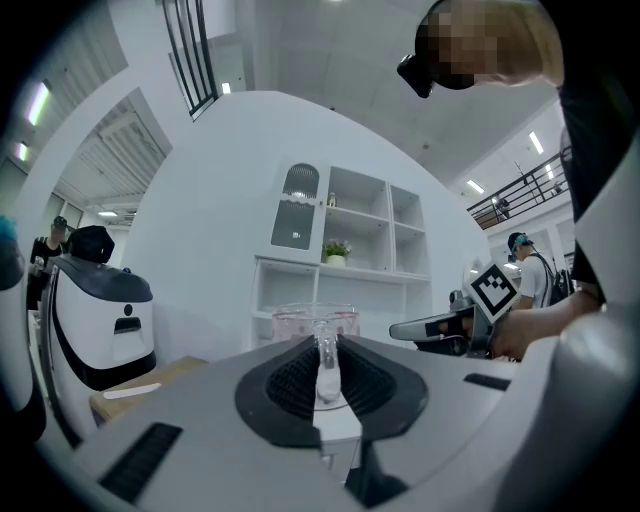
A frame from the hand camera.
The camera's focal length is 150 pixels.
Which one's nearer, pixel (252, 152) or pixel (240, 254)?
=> pixel (240, 254)
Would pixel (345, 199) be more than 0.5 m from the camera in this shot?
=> Yes
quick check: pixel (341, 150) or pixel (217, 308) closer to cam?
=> pixel (217, 308)
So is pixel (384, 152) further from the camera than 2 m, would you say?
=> No
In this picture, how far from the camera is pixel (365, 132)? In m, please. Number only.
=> 1.432
